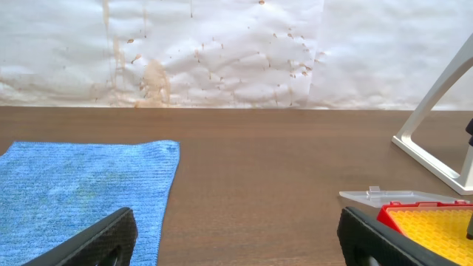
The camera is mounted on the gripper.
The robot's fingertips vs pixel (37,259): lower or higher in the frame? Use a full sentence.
The robot's fingertips are higher in the frame.
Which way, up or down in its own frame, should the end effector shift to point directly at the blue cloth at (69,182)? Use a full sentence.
In the gripper frame, pointing straight at the blue cloth at (69,182) requires the gripper to move down.
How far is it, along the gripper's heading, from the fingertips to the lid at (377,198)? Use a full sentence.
The approach-axis offset between the TCP and the lid at (377,198) is 21.8 cm.
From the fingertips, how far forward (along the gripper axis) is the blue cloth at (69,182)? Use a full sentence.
The gripper's remaining advance to be level with the blue cloth at (69,182) is 19.6 cm.
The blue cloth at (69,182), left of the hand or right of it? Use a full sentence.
To grasp the blue cloth at (69,182), the jaws have to slide left.
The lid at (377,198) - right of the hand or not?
Yes.
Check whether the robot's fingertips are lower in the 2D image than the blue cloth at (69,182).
Yes.
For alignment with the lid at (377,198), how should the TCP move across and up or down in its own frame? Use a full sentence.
The alignment correction needed for the lid at (377,198) in gripper coordinates is 20.4 cm right and 17.1 cm down.
